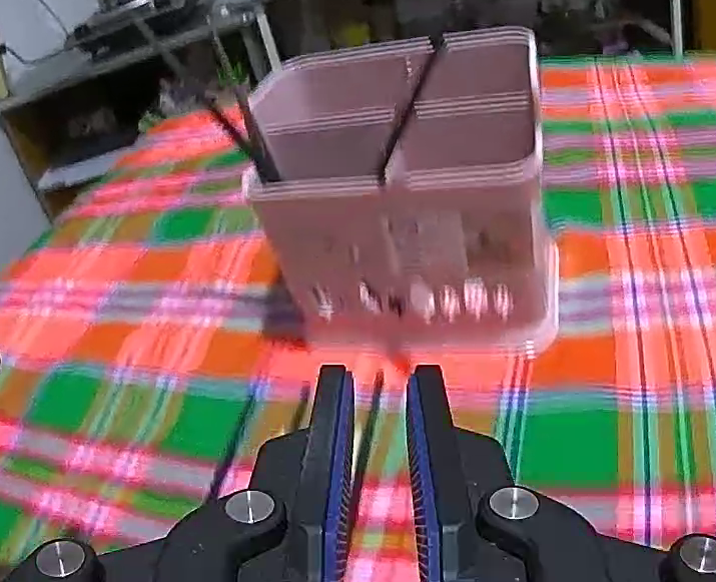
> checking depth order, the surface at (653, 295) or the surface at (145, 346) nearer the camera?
surface at (653, 295)
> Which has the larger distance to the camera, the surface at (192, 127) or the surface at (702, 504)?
surface at (192, 127)
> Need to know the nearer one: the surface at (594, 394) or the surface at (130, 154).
surface at (594, 394)
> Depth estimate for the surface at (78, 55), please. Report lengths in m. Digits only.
1.43
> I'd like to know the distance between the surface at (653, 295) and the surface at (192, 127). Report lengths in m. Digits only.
0.57
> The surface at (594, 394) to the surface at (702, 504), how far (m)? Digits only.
0.08
